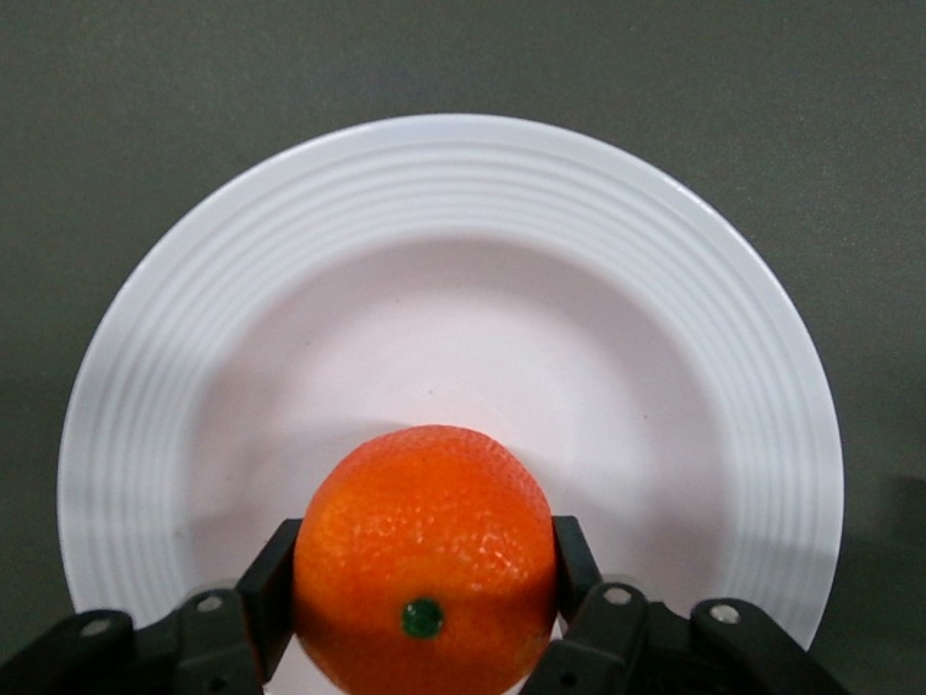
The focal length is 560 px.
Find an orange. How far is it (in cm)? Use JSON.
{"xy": [426, 568], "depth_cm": 11.5}
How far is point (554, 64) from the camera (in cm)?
17.3
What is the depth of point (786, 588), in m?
0.163
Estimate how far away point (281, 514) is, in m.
0.179
